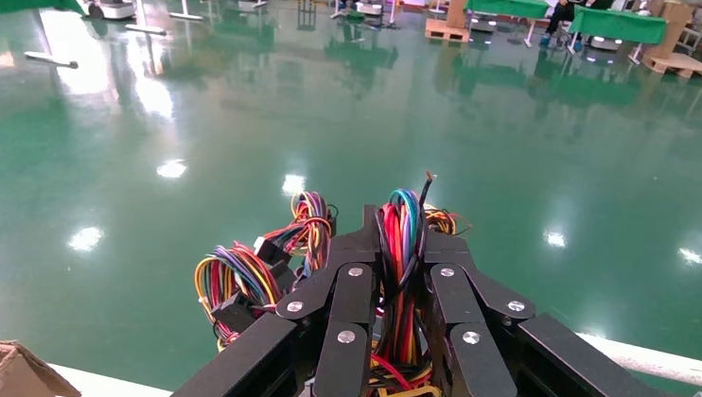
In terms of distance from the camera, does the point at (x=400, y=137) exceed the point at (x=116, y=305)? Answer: yes
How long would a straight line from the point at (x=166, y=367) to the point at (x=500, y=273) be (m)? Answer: around 1.42m
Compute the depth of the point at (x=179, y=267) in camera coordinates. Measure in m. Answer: around 1.72m
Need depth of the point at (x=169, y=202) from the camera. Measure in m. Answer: around 2.07m
